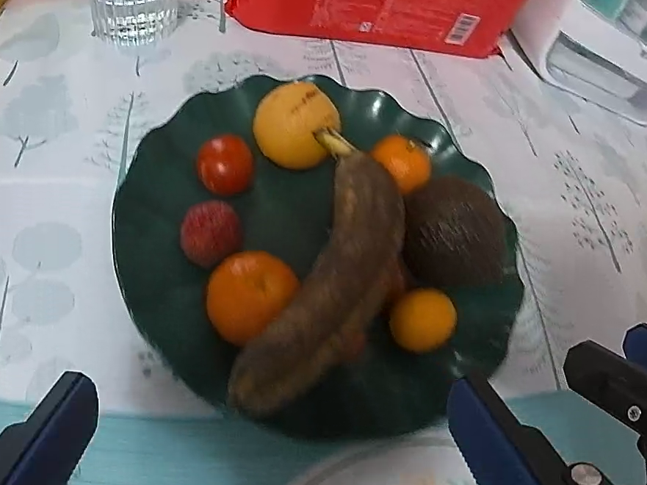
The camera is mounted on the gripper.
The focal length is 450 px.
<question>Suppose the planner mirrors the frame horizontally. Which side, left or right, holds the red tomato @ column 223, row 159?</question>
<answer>Right.</answer>
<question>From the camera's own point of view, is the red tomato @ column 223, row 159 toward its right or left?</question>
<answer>Left.</answer>
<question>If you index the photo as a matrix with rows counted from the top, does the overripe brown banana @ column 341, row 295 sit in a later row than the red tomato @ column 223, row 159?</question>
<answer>Yes.</answer>
